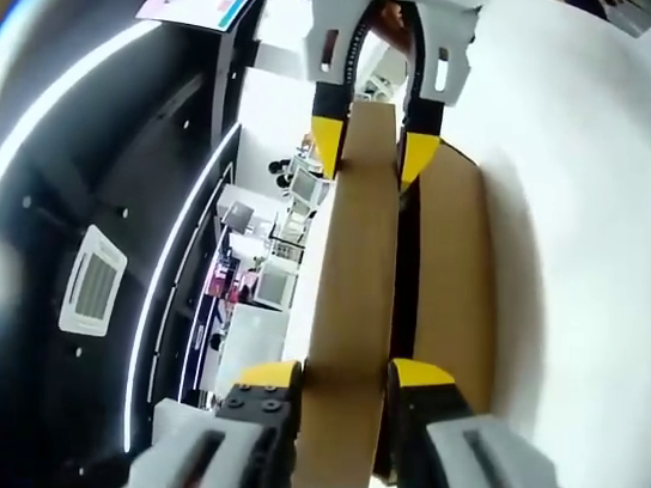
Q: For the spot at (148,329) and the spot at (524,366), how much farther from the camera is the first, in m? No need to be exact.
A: 3.5 metres.
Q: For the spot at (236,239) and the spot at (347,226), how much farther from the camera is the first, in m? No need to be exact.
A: 5.0 metres.
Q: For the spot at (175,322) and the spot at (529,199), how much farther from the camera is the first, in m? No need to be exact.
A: 4.5 metres.
